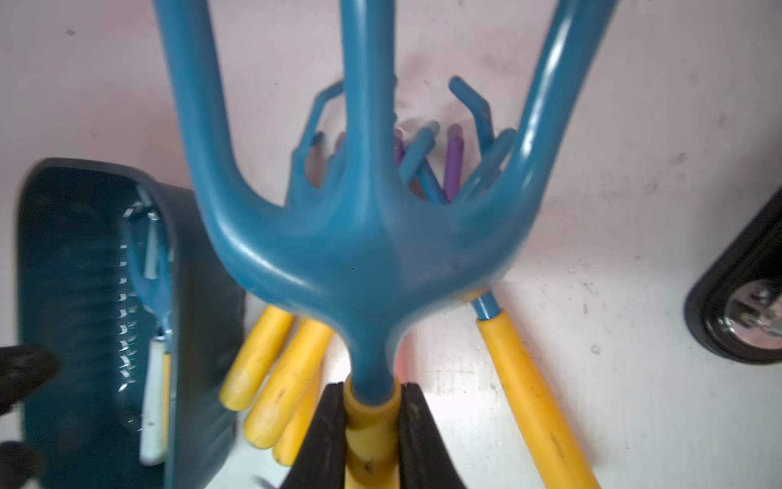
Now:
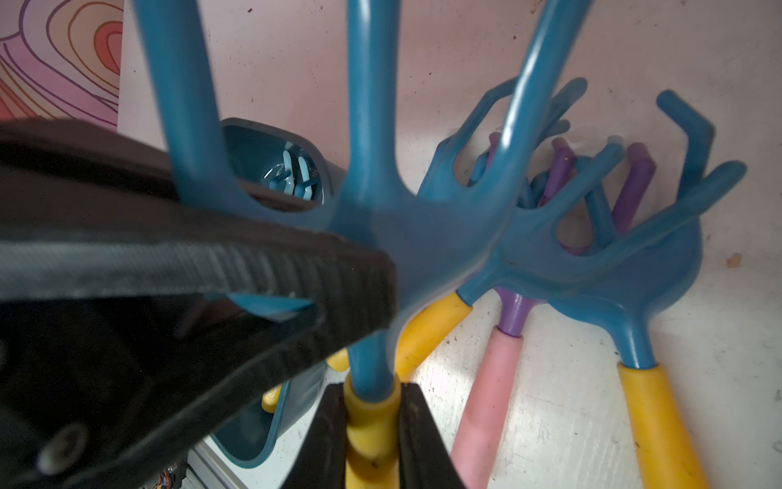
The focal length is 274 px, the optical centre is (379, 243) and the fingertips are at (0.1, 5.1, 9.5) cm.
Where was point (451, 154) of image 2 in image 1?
[302, 159]
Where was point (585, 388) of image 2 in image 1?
[463, 349]
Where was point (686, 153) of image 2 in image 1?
[476, 128]
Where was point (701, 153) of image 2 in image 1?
[486, 126]
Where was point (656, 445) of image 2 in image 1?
[513, 380]
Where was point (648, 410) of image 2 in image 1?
[502, 352]
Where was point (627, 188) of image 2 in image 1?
[449, 161]
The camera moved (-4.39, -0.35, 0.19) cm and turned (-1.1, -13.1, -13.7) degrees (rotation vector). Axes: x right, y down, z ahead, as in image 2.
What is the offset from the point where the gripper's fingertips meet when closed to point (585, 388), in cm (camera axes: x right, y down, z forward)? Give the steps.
In image 1: (463, 349)
Lens distortion: small
Corrected for the turn = (463, 349) rotated by (1.1, 13.1, 13.7) degrees = (506, 378)
Shift in x = 506 − 585 = -79 px
Pixels from centre = 506 − 379 = 127 px
Depth = (focal length × move right − pixels from centre × move ahead) / shift = (274 × (-4.39) − 127 × 0.19) / (-79) = (-1202.86 − 24.13) / (-79) = -1226.99 / (-79) = 15.5 cm
Right of the camera ≈ 11.7 cm
Down from the camera ≈ 7.6 cm
Offset = (right, down, depth) − fingertips = (11.7, 7.6, 15.5) − (0.1, 5.1, 9.5) = (11.6, 2.5, 6.0) cm
Between the fingers? no
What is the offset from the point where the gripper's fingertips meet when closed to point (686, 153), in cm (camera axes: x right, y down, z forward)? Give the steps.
In image 1: (476, 128)
Lens distortion: small
Corrected for the turn = (476, 128) rotated by (1.1, 13.1, 13.7) degrees = (585, 144)
Shift in x = 585 − 686 = -101 px
Pixels from centre = 585 − 379 = 206 px
Depth = (focal length × move right − pixels from centre × move ahead) / shift = (274 × (-4.39) − 206 × 0.19) / (-101) = (-1202.86 − 39.14) / (-101) = -1242 / (-101) = 12.3 cm
Right of the camera ≈ 13.8 cm
Down from the camera ≈ -3.8 cm
Offset = (right, down, depth) − fingertips = (13.8, -3.8, 12.3) − (0.1, 5.1, 9.5) = (13.7, -8.9, 2.8) cm
Between the fingers? no
